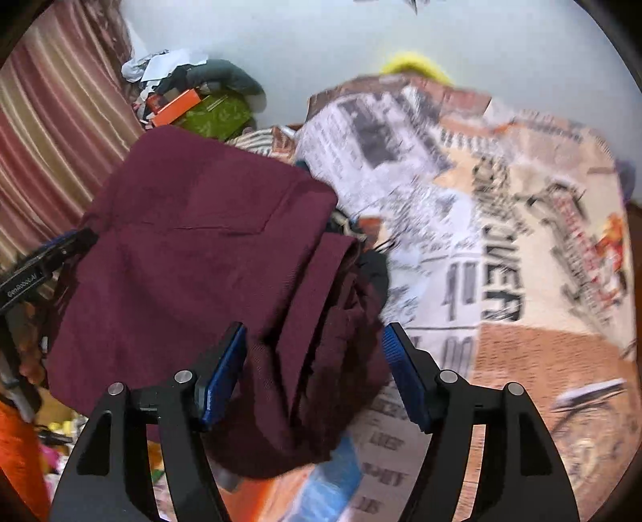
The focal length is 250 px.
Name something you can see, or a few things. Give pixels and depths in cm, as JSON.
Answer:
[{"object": "newspaper-print sheet", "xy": [502, 241], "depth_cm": 17.8}]

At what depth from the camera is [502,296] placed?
0.510ft

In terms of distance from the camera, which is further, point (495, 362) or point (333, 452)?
point (333, 452)

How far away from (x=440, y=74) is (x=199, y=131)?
48.20 inches

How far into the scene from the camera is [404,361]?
8.3 cm

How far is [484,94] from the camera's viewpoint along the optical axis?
32.5 cm

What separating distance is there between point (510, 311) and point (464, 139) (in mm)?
320

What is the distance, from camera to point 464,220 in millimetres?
210

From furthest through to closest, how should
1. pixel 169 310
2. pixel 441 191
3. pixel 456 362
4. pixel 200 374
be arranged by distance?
pixel 441 191
pixel 456 362
pixel 169 310
pixel 200 374

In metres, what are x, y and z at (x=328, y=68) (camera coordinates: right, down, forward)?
(0.076, -1.002, 0.951)

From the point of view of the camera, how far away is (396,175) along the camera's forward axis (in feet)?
1.05

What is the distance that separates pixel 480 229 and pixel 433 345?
0.387 feet

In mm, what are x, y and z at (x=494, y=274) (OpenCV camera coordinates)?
(150, 5, 166)

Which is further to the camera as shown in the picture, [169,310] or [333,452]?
[333,452]

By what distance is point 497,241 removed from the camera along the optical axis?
180mm

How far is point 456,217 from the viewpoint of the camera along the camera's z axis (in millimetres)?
218

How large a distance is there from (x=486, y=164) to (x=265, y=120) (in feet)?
4.82

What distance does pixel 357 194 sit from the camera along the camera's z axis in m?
0.33
